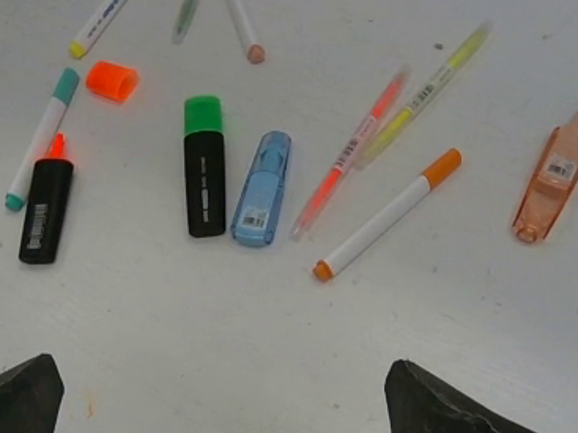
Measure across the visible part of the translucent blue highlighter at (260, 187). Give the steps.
Real size ≈ 2.5 cm
Edge pixels: (245, 184), (283, 193)
Size in the image = √((283 − 245)² + (193 − 184)²) = 39 px
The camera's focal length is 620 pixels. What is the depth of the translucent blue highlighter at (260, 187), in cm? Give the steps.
Distance from the camera = focal length × real size ÷ size in the image = 620 × 2.5 ÷ 39 = 39.7 cm
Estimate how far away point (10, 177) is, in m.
0.438
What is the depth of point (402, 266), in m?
0.370
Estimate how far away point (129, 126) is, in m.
0.443
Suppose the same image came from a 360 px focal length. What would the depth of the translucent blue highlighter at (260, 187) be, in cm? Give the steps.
Distance from the camera = focal length × real size ÷ size in the image = 360 × 2.5 ÷ 39 = 23.1 cm
